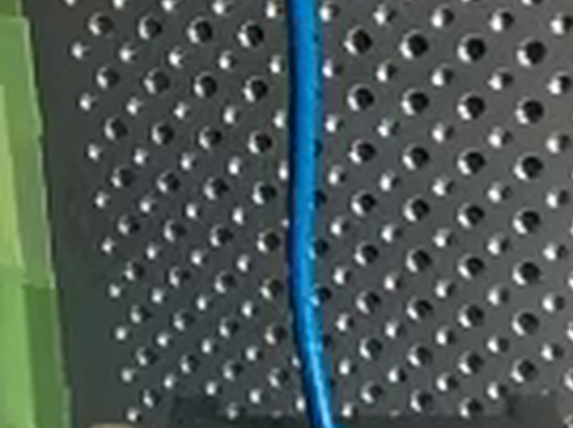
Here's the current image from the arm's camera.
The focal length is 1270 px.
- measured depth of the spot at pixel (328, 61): 0.446m
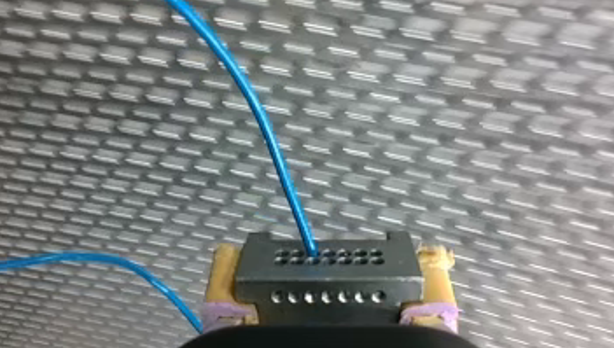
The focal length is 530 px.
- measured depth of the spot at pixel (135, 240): 0.334m
